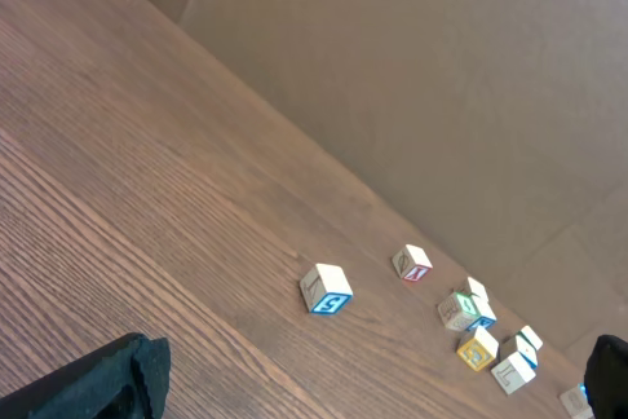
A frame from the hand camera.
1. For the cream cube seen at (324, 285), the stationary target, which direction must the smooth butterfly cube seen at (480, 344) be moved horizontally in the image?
left
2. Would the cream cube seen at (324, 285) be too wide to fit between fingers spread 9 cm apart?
No
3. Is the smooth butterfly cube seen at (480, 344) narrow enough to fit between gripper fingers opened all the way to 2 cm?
No
